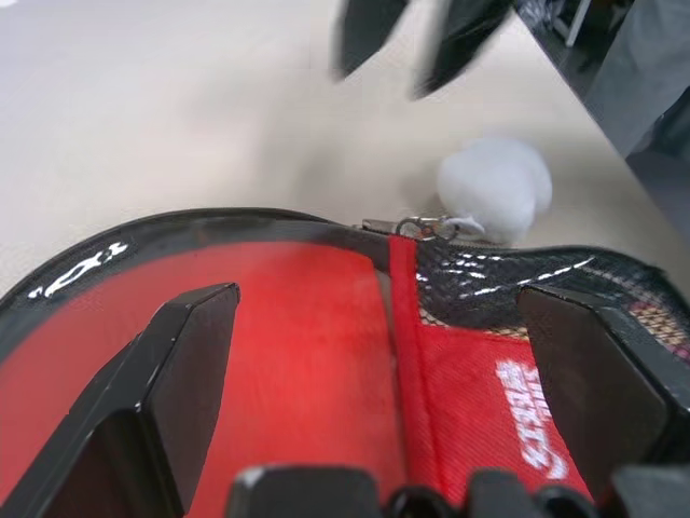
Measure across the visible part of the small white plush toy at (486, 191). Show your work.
Actual span: about 5.7 cm
Opposite edges: (438, 191), (551, 191)
Apparent span = 551 - 438 = 113 px
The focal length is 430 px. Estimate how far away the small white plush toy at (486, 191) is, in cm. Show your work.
Depth = focal length * actual span / apparent span = 430 * 5.7 / 113 = 21.7 cm
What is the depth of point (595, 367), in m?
0.07
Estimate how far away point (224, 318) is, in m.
0.10
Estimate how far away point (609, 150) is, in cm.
29.1
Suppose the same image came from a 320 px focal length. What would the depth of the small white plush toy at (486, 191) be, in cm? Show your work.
Depth = focal length * actual span / apparent span = 320 * 5.7 / 113 = 16.1 cm
